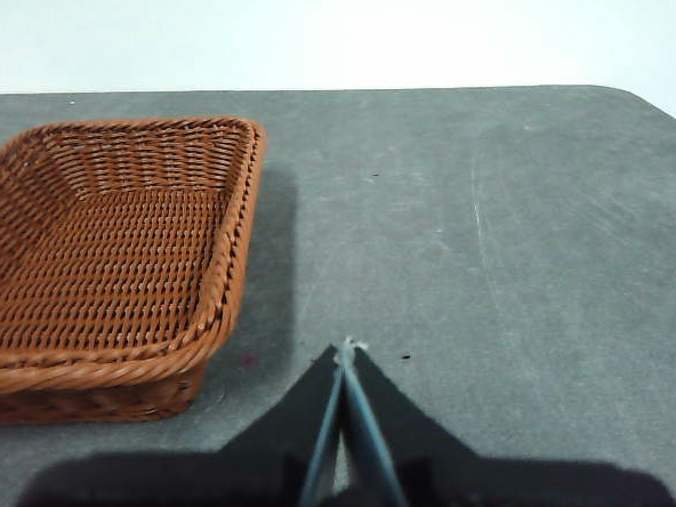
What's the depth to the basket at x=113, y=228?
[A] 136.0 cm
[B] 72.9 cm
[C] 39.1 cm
C
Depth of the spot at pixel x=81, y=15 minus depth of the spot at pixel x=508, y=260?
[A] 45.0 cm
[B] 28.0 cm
B
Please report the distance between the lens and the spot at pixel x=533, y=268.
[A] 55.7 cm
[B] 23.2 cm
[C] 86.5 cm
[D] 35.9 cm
D
